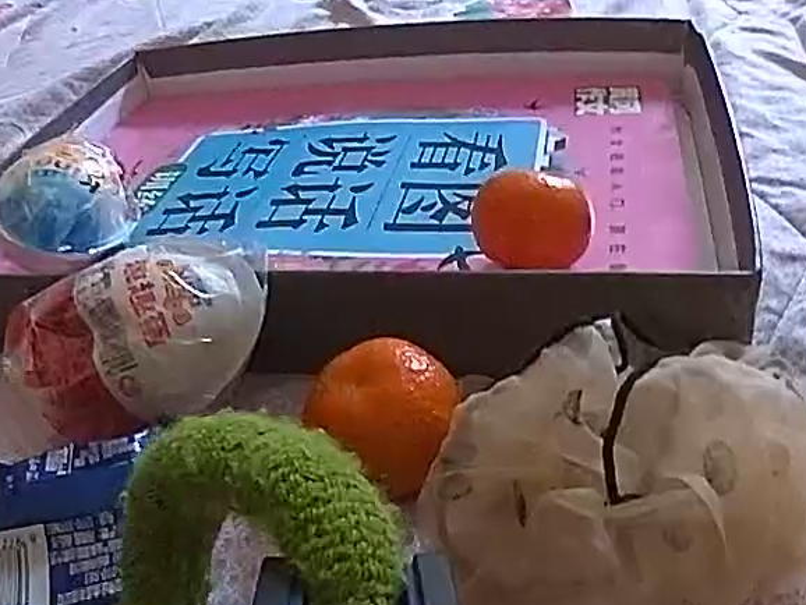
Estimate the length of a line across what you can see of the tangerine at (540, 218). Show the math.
Physical size ≈ 3.8 cm
Endpoints: (472, 218), (591, 218)
Apparent size = 591 − 472 = 119 px
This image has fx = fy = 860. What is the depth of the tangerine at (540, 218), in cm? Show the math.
Distance = focal length × physical size / apparent size = 860 × 3.8 / 119 = 27.5 cm
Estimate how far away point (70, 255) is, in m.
0.293
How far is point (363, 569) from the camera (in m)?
0.111
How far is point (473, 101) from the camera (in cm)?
39.3
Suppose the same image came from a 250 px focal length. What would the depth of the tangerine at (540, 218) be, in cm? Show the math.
Distance = focal length × physical size / apparent size = 250 × 3.8 / 119 = 8.0 cm
